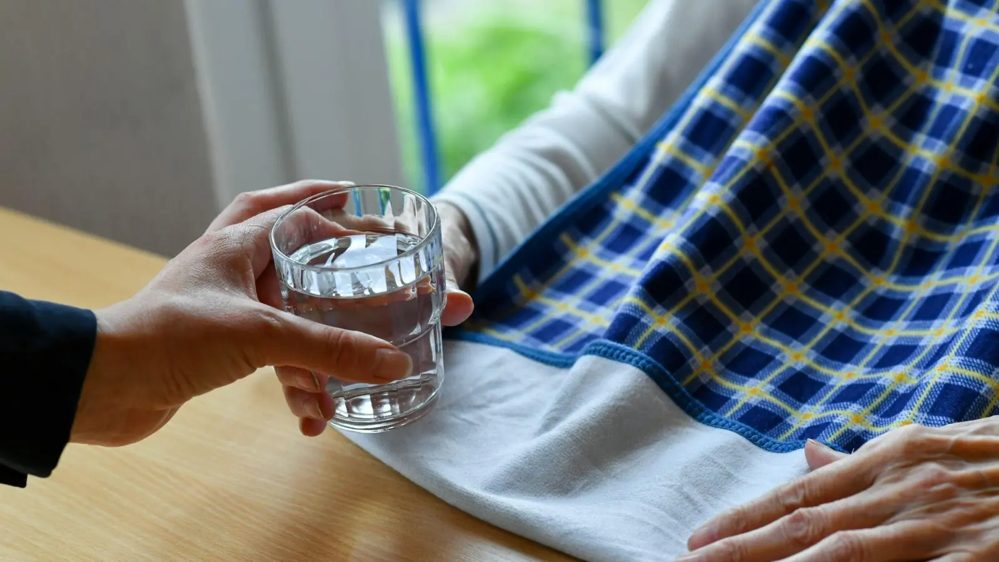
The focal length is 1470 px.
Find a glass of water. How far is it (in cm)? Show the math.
Location: (369, 289)
Edges: (343, 189), (404, 423)
Size in the image = √((404 − 343)² + (423 − 189)²) = 242 px
True size ≈ 10.3 cm
Distance from the camera = focal length × true size / size in the image = 1470 × 10.3 / 242 = 62.6 cm
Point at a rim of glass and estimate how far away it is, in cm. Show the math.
Location: (358, 187)
Edges: (268, 237), (439, 217)
Size in the image = √((439 − 268)² + (237 − 217)²) = 172 px
True size ≈ 7.1 cm
Distance from the camera = focal length × true size / size in the image = 1470 × 7.1 / 172 = 60.7 cm
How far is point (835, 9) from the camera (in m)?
0.787
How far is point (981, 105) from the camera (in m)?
0.747
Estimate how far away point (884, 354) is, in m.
0.691
